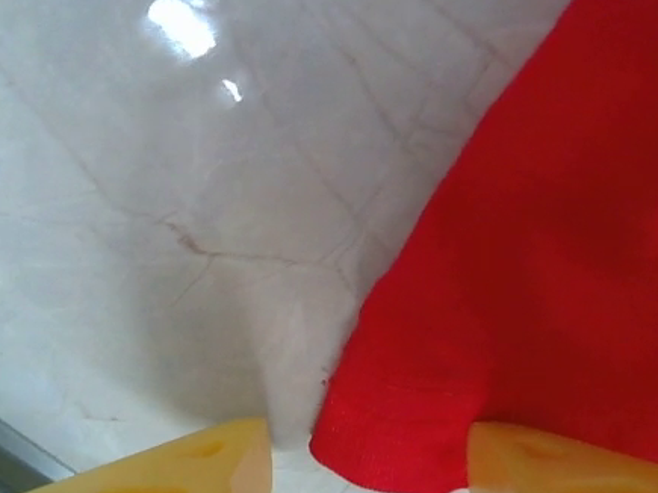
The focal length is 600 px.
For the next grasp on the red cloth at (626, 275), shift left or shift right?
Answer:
Should be right.
